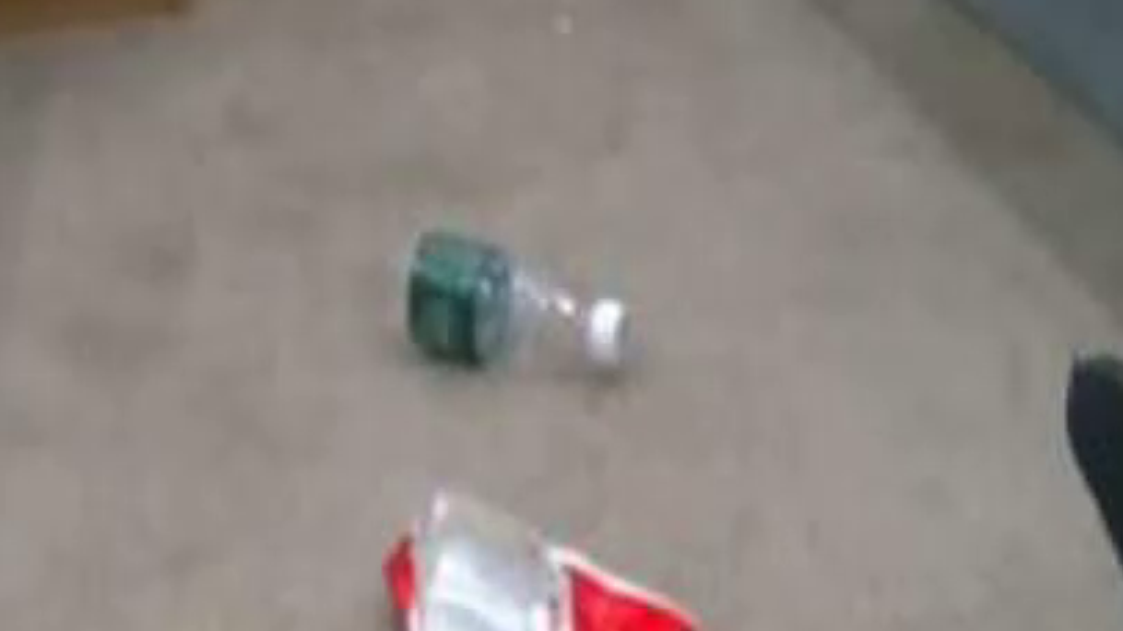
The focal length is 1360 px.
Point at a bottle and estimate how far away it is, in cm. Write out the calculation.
Location: (479, 305)
Endpoints: (407, 298), (623, 307)
Apparent size = sqrt((623 - 407)^2 + (307 - 298)^2) = 216 px
Physical size ≈ 14.4 cm
Depth = focal length * physical size / apparent size = 1360 * 14.4 / 216 = 90.7 cm
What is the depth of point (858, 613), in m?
0.709
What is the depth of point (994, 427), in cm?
82.3
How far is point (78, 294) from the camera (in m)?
1.062
